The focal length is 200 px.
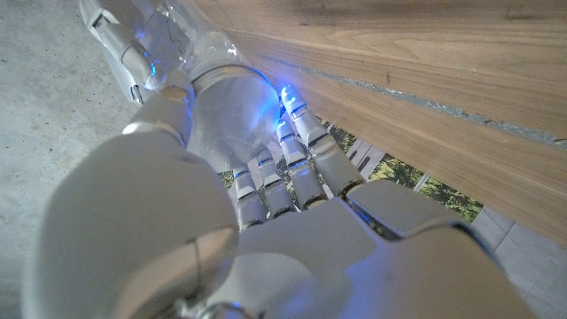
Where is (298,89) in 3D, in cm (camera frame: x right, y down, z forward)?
(6.7, -24.0, 69.8)

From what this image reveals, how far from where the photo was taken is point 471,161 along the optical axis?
13.30 inches

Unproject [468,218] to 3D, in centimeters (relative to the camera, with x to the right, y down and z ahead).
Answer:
(40.5, 10.7, 42.5)

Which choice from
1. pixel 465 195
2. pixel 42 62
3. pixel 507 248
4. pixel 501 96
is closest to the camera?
pixel 501 96

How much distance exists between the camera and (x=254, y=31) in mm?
566

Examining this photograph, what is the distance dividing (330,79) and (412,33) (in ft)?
0.77

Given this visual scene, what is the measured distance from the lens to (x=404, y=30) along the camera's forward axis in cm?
23.8

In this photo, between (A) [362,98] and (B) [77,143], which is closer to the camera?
(A) [362,98]

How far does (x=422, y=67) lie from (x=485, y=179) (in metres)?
0.24

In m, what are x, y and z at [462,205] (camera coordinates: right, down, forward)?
(0.406, 0.083, 0.438)

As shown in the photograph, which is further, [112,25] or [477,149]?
[477,149]

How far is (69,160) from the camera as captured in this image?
77.5cm

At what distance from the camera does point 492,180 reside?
337mm

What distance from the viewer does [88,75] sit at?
2.496ft

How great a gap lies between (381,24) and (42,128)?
1128 millimetres

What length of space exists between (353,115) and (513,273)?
41.5 centimetres

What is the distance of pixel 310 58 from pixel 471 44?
1.004 ft

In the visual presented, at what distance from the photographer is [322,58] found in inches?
16.43

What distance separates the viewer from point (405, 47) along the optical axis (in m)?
0.26

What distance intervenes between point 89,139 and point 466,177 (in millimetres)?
1187

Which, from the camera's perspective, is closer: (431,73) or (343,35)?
(431,73)

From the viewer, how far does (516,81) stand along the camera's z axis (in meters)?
0.20

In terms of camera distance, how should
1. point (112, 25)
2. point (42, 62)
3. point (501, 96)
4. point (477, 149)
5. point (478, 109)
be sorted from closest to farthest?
point (112, 25) → point (501, 96) → point (478, 109) → point (477, 149) → point (42, 62)
